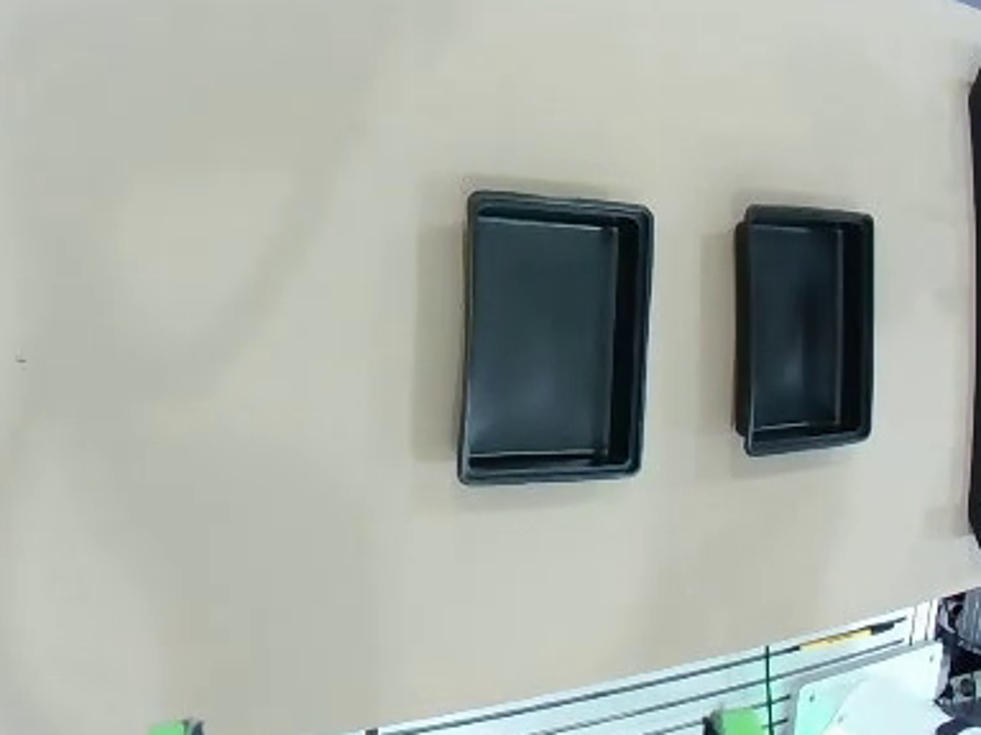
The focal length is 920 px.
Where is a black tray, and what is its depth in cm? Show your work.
Location: (560, 269)
Endpoints: (549, 479), (561, 201)
Size in pixels = √((561 - 549)² + (479 - 201)²) = 278 px
Real size ≈ 18.7 cm
Depth = focal length × real size / size in pixels = 920 × 18.7 / 278 = 61.9 cm
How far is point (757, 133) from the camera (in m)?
0.667
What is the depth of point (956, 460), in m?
0.815
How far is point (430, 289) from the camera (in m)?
0.596
